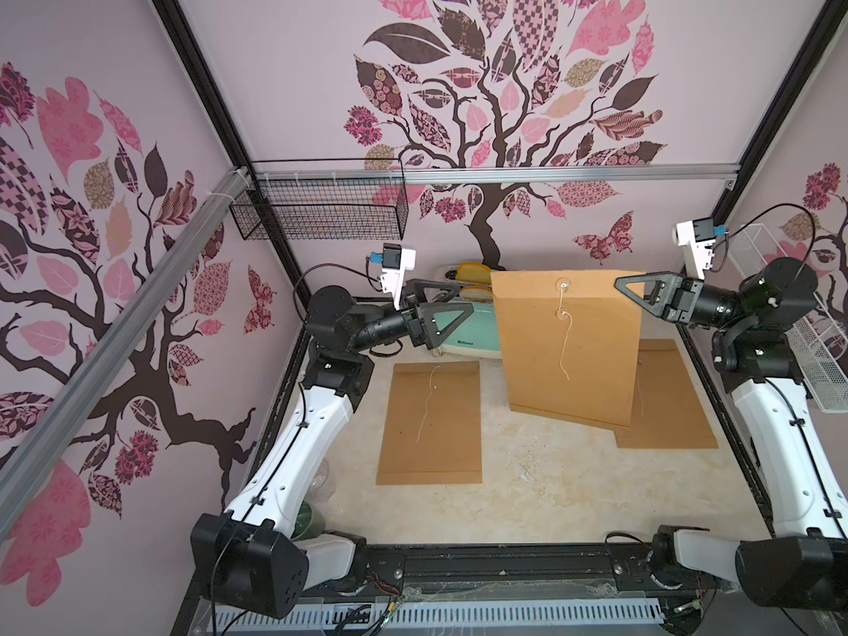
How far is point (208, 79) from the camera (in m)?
0.77
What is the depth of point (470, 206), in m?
1.04
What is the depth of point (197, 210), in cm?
77.4
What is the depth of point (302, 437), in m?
0.47
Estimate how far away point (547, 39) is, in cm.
74.9
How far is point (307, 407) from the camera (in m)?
0.50
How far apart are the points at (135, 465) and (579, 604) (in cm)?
81.8
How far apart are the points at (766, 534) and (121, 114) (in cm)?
141.6
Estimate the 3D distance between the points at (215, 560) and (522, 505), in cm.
60.0
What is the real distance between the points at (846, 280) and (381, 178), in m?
0.97
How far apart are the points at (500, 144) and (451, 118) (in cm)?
12.7
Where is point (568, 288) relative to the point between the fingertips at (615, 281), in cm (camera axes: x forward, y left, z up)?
2.3, 6.3, -0.7
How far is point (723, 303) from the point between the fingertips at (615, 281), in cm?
14.4
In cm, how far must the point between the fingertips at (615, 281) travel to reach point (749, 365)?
20.2
